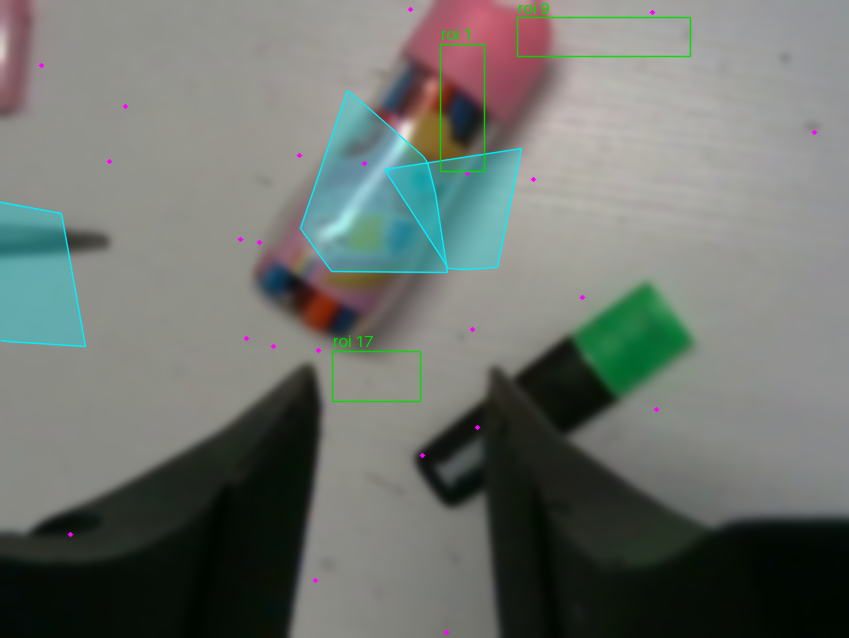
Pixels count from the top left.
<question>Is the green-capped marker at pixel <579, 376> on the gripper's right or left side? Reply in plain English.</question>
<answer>In the photo, the green-capped marker at pixel <579, 376> is found to the right of the gripper.</answer>
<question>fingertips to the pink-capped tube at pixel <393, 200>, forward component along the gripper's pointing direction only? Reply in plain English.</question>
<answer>The axial distance from the jaws to the pink-capped tube at pixel <393, 200> is 10 centimeters.</answer>
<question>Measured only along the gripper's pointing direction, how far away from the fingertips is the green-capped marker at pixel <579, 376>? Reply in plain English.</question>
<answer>The forward offset of the green-capped marker at pixel <579, 376> from the gripper's fingertips along the gripper's axis is 6 centimeters.</answer>
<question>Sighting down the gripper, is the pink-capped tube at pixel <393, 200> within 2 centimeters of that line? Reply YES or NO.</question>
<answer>NO</answer>
